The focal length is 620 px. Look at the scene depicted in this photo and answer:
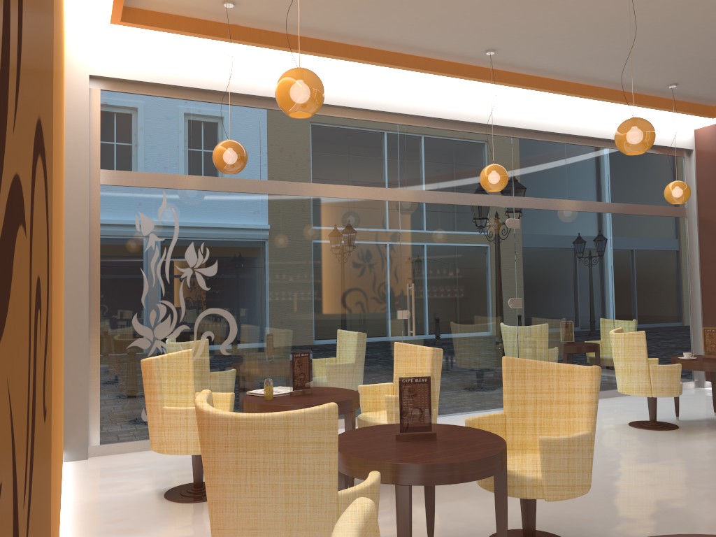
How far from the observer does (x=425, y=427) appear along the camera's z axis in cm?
313

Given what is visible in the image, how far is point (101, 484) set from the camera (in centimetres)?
477

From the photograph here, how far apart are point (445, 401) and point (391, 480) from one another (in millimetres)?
4674

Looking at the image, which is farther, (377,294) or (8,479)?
(377,294)

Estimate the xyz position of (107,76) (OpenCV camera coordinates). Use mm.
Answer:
(-2336, -1789, 5778)

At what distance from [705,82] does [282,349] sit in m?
6.15

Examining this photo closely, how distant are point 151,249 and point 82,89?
1574 millimetres

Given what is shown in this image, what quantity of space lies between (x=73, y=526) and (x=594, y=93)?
23.7 ft

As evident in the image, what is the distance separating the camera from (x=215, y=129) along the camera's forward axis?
6270 mm

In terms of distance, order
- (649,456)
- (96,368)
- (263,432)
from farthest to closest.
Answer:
(96,368), (649,456), (263,432)

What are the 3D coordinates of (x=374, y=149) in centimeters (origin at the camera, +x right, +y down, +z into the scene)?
(19, -135, 702)

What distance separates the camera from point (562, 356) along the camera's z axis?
26.3ft

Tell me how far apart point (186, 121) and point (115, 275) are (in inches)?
65.4

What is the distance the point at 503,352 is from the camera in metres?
7.62

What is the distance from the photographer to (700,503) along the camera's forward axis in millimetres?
4093

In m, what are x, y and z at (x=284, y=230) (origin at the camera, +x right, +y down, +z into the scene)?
(-0.77, -0.40, 6.52)

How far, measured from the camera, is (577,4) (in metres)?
5.58

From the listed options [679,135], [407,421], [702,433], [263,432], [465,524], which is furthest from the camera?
[679,135]

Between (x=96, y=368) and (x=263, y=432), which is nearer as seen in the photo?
(x=263, y=432)

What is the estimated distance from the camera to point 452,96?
740cm

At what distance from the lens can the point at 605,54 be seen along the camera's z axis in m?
6.77

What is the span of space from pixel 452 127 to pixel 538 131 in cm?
132

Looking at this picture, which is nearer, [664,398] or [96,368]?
[96,368]
